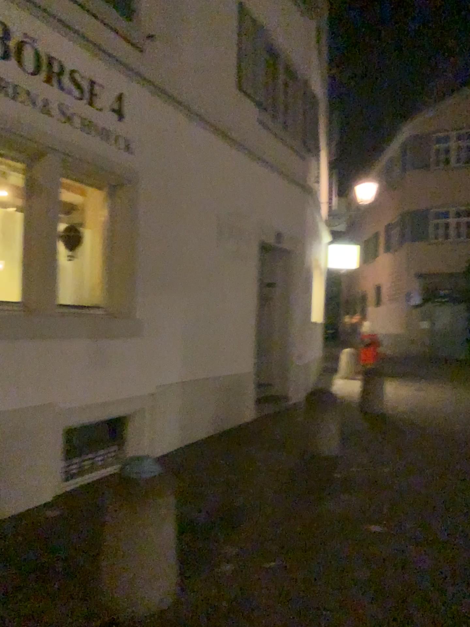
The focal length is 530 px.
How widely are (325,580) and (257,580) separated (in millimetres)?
389

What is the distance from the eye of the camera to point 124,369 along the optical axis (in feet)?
15.5

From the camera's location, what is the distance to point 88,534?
3375 mm

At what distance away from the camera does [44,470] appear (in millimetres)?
3881

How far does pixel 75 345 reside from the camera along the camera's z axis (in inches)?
163

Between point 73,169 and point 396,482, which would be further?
point 396,482

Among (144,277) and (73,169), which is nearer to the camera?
(73,169)

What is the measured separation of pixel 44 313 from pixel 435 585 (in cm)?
321

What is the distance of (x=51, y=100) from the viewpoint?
3.90 m

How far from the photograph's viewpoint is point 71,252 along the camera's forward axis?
15.0 feet

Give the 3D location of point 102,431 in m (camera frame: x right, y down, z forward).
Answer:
(-1.15, 1.09, 4.61)

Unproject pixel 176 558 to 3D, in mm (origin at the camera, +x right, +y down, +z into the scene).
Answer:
(-316, 1375, 2869)

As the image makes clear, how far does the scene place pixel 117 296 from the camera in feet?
15.5

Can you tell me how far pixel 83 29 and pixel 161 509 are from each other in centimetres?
364

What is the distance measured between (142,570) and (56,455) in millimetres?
1736

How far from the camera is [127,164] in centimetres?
463

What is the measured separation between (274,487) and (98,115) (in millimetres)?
3416

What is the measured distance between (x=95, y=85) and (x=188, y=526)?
3478 millimetres

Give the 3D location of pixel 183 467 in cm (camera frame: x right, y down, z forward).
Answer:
(-46, 148, 484)

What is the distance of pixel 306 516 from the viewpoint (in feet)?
12.5
